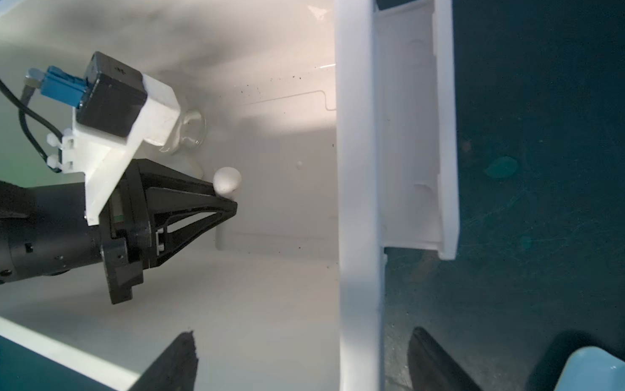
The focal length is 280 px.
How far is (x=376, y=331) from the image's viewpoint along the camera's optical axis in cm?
9.2

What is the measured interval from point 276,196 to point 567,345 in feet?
0.826

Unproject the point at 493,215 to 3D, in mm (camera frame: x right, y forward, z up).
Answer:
(138, 228, -14)

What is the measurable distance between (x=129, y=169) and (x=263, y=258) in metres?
0.156

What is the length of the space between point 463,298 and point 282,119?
0.733 feet

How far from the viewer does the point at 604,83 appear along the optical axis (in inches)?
7.94

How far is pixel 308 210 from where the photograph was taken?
0.938 feet

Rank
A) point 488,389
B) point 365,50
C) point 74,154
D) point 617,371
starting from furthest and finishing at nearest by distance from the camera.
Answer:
point 488,389 → point 617,371 → point 74,154 → point 365,50

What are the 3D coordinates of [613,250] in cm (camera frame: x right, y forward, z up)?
(19.9, 20.3, -3.4)

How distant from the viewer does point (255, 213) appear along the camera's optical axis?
0.311m

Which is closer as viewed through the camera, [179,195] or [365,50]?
[365,50]

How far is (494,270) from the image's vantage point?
0.751 ft

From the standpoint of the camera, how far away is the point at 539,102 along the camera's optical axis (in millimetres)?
215

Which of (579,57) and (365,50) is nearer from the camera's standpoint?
(365,50)

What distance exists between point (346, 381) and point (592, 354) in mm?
206

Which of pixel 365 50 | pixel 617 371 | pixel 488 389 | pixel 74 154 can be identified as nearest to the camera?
pixel 365 50

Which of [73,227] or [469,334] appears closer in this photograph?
[73,227]

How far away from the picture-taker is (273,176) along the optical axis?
302mm

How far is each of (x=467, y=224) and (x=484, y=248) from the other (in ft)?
0.067

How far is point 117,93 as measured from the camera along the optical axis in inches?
5.65

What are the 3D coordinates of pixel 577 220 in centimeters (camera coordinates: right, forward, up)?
(18.3, 20.9, -1.6)

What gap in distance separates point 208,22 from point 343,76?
0.564ft

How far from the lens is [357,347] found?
3.71 inches
